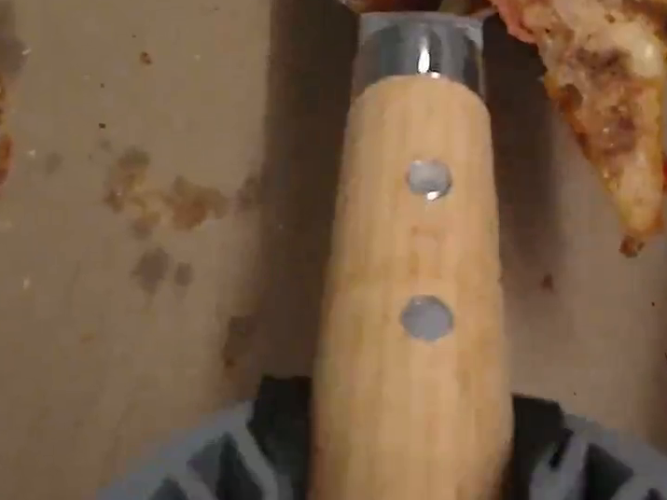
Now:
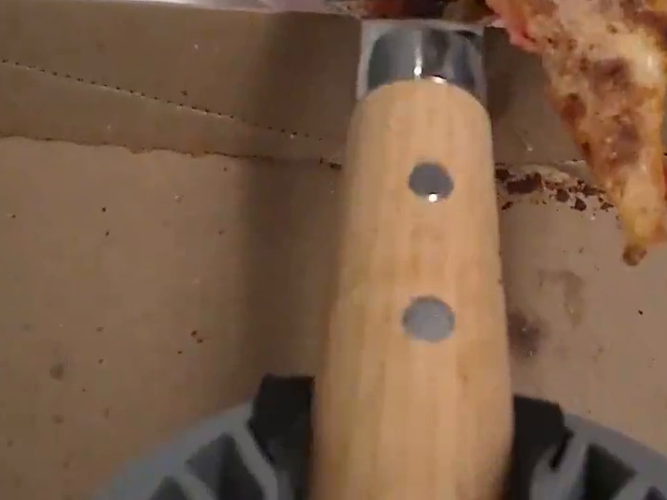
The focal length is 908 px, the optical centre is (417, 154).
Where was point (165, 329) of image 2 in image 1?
out of view
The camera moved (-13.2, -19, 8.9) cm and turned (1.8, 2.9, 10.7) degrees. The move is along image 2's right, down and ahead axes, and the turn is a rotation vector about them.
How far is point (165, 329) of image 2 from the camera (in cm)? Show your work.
In image 1: out of view, so can't triangulate
Depth ~ 20.3 cm
